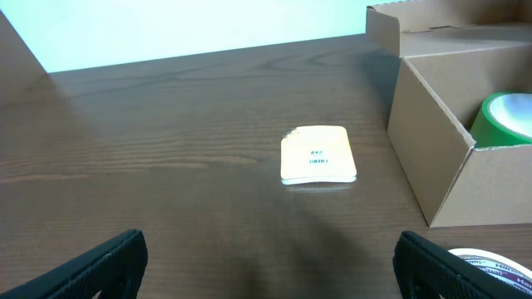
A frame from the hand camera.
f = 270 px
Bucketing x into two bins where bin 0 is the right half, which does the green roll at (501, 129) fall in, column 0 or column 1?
column 0

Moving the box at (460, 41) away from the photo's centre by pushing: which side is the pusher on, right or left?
left

